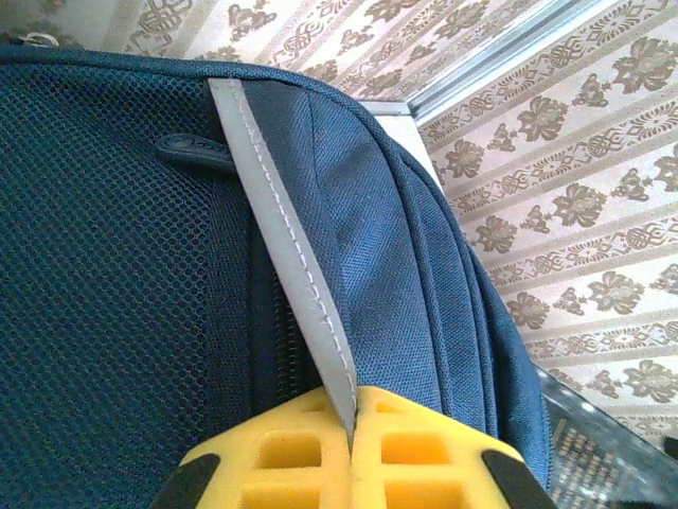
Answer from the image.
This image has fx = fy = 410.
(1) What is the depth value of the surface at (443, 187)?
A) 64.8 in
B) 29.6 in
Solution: B
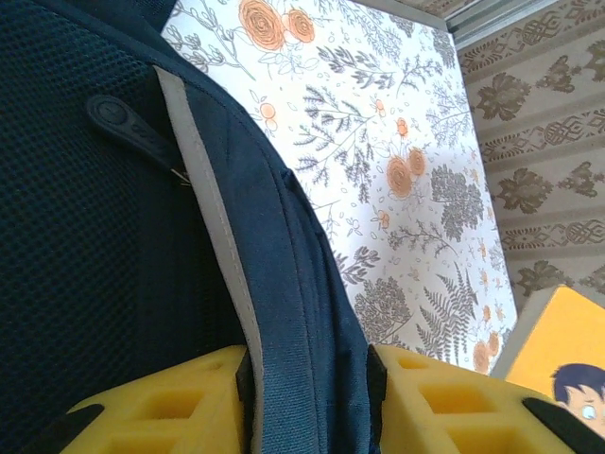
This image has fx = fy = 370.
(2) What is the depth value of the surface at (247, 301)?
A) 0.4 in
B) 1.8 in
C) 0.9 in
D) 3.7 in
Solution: D
